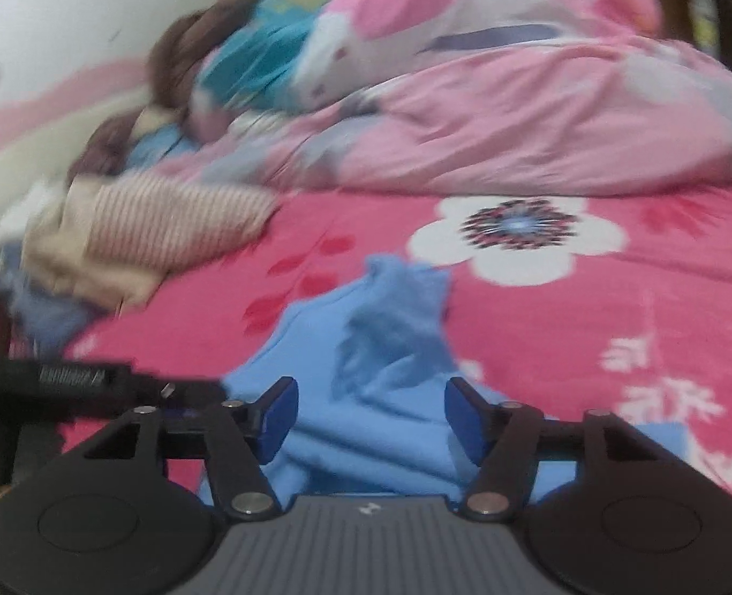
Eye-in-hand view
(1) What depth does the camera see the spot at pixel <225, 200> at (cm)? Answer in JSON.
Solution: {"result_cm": 58.8}
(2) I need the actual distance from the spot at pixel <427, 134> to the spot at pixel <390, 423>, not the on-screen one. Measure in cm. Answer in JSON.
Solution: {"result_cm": 52.8}
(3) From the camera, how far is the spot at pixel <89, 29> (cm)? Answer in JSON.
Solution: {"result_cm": 102.5}
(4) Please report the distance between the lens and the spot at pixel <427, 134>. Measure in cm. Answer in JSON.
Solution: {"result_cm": 58.6}
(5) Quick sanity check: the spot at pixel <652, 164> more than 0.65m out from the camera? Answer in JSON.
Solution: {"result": false}
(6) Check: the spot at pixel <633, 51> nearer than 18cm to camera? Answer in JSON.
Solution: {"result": false}
